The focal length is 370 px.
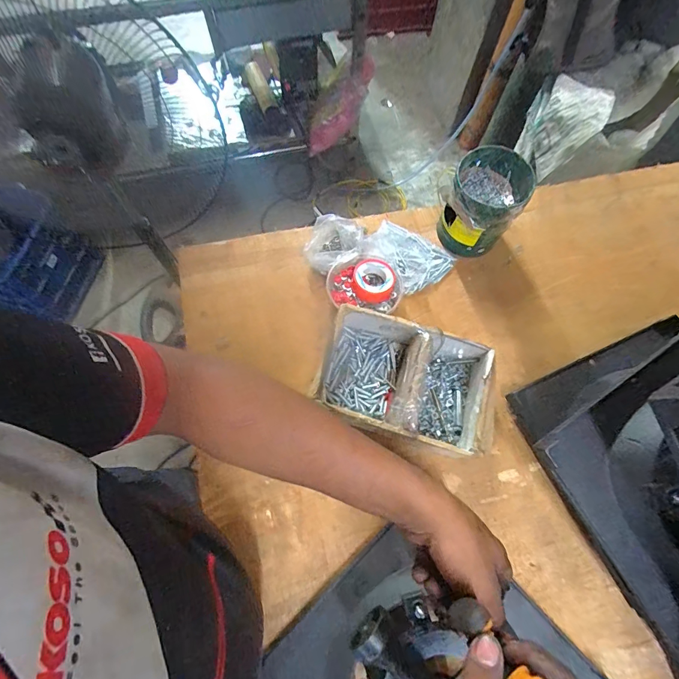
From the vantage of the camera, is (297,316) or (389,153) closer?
(297,316)

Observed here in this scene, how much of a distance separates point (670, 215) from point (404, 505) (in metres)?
0.750

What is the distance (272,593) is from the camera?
0.460 m

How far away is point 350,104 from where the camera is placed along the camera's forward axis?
4.305ft

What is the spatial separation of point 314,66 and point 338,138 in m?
0.264

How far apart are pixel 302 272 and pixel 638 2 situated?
98.8cm

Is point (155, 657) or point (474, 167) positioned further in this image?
point (474, 167)

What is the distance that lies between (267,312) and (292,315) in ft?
0.131

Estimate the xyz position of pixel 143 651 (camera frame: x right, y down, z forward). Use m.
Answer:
(-0.109, 0.172, 0.207)

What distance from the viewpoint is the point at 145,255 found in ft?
4.803

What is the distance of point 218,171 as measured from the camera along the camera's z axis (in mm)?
1598

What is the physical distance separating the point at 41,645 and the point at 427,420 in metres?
0.448

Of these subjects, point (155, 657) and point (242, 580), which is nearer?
point (155, 657)

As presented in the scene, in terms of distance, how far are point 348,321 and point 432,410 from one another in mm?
177

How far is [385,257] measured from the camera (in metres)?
0.605

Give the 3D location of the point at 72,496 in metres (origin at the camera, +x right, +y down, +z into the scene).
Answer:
(-0.152, 0.089, 0.213)

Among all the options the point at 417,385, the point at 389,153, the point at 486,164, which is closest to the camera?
the point at 417,385

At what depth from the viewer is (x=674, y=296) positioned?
2.052ft

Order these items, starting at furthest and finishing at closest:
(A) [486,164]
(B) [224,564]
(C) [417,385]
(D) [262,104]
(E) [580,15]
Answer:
1. (D) [262,104]
2. (E) [580,15]
3. (A) [486,164]
4. (C) [417,385]
5. (B) [224,564]

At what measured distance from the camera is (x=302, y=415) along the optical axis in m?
0.315

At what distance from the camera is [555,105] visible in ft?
2.983

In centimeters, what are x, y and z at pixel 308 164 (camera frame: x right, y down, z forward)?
(-13.6, -75.7, 162.1)

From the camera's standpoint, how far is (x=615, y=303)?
618 millimetres
